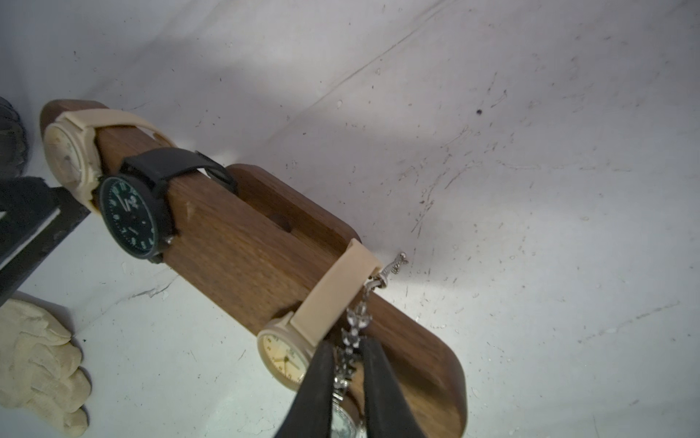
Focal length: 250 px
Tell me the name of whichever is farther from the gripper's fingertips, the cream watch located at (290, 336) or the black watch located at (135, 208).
black watch
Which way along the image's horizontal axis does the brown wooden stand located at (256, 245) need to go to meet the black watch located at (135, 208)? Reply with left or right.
left
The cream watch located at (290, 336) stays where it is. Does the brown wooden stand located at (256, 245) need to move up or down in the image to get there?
down
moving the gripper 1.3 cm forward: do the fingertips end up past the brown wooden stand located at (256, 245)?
No.
